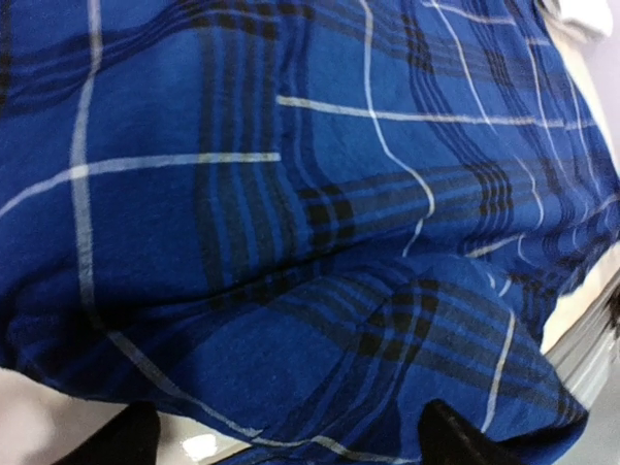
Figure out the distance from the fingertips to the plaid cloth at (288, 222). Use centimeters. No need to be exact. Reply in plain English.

The gap between the jaw tips and the plaid cloth at (288, 222) is about 6 centimeters.

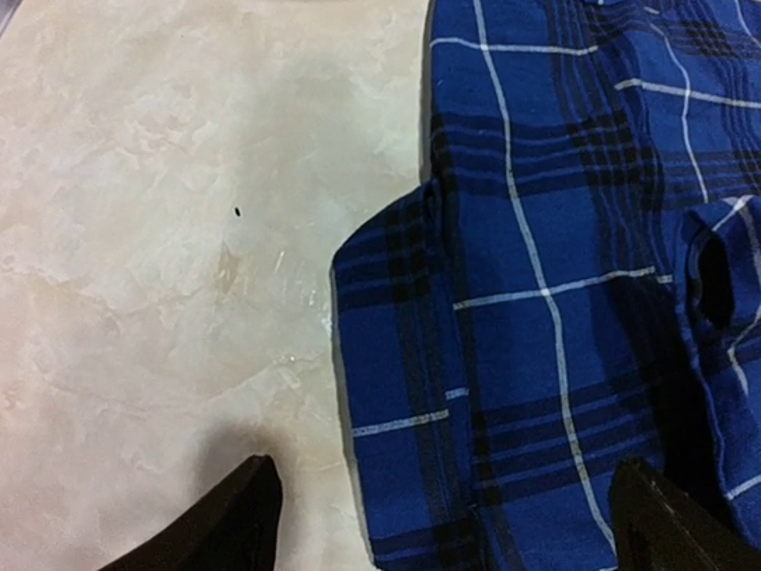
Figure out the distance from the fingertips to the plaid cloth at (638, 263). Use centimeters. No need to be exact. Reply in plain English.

The gap between the jaw tips and the plaid cloth at (638, 263) is about 16 centimeters.

